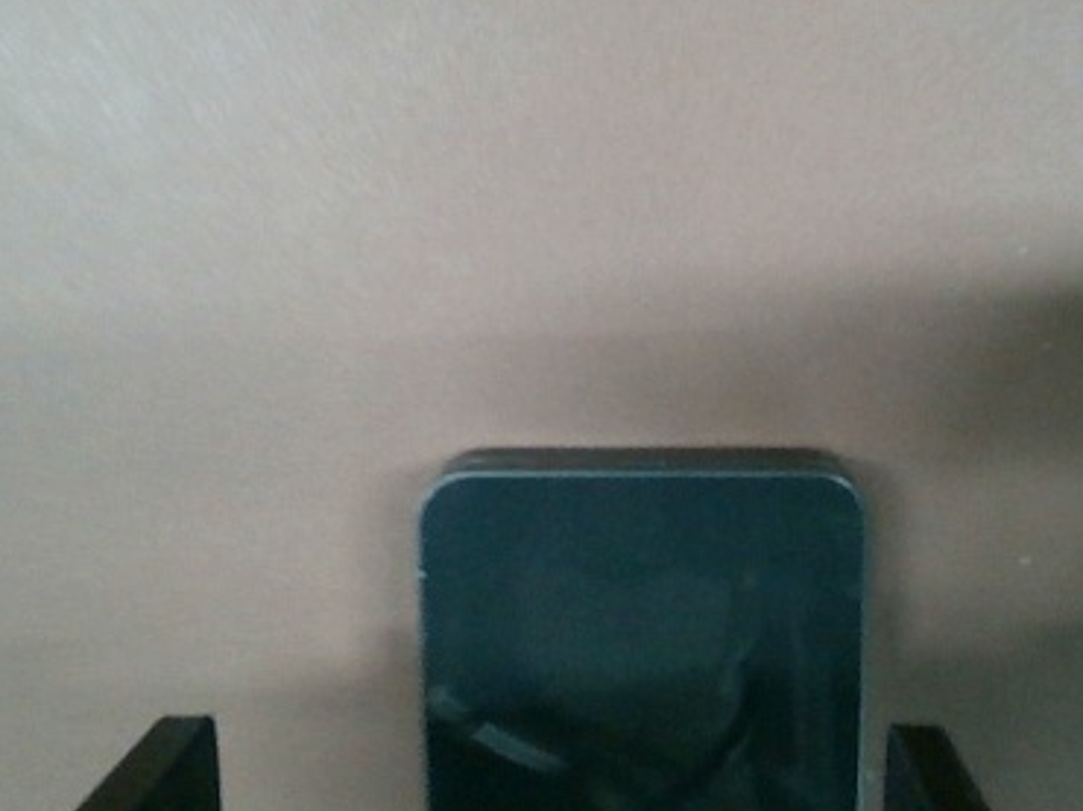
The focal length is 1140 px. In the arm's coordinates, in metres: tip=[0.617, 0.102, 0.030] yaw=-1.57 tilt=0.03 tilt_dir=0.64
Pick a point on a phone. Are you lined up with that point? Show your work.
Phone: pixel (639, 692)
Spot straight below the gripper: (572, 686)
Offset right in the picture ≈ 0.011 m
Offset up in the picture ≈ -0.001 m
Picture right, in the arm's axes = (cos(yaw), sin(yaw)) = (cos(-1.57), sin(-1.57)) = (0.001, -1.000)
Picture up, in the arm's axes = (-sin(yaw), cos(yaw)) = (1.000, 0.001)
Move = offset right · picture right + offset up · picture up = 0.011 · (0.001, -1.000) + (-0.001) · (1.000, 0.001) = (-0.001, -0.011) m
New position = tip + move = (0.617, 0.102) + (-0.001, -0.011) = (0.616, 0.091) m
Distance to move = √((-0.001)² + (-0.011)²) = 0.011 m
Lined up (within 0.02 m)? 0.011 < 0.02, so yes
